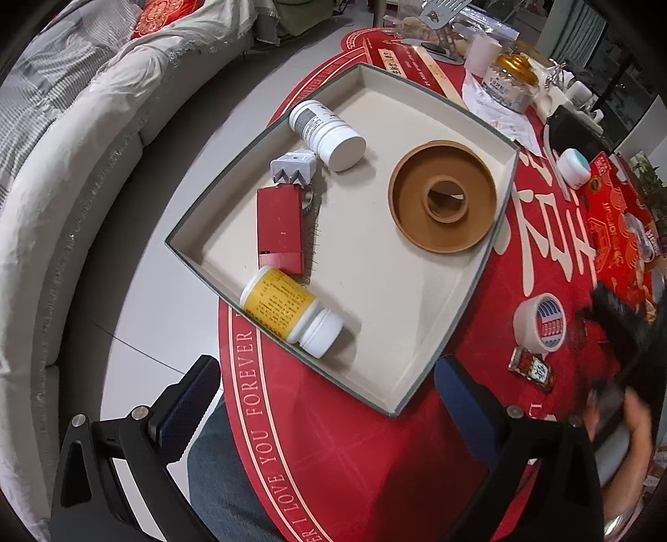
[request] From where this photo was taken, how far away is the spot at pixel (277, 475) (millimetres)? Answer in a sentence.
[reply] Relative to the camera, the spot at pixel (277, 475) sits at a depth of 149 mm.
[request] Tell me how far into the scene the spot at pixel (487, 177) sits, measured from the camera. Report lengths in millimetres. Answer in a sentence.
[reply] The spot at pixel (487, 177) appears at a camera distance of 144 mm.
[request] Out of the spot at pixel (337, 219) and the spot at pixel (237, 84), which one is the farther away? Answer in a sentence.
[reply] In this photo, of the spot at pixel (337, 219) and the spot at pixel (237, 84), the more distant one is the spot at pixel (237, 84).
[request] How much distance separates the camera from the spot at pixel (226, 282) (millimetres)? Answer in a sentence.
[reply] The depth of the spot at pixel (226, 282) is 188 mm.
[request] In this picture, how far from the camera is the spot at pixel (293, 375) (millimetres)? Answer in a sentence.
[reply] Seen from the camera, the spot at pixel (293, 375) lies at a depth of 172 mm.
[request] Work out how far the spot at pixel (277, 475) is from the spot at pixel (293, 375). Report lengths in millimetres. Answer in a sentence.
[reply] distance from the spot at pixel (277, 475) to the spot at pixel (293, 375) is roughly 82 mm
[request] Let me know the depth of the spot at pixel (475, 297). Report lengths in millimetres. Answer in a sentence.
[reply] From the look of it, the spot at pixel (475, 297) is 190 mm from the camera.
